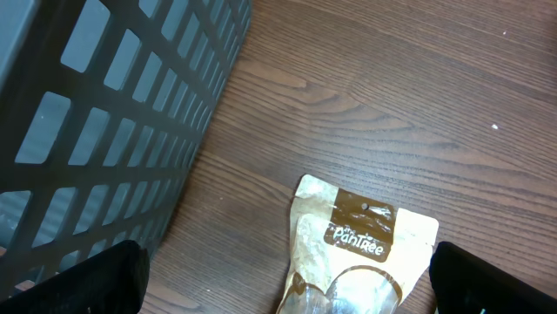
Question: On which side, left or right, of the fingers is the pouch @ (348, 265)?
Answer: Right.

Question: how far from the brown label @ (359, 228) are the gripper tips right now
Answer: 22.8 cm.

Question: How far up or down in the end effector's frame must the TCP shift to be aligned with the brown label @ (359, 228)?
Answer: 12.9 cm down.

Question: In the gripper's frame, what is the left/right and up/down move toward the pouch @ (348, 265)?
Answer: 7.4 cm right, 16.4 cm down.

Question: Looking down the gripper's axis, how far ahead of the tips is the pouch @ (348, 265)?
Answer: 15.0 cm.

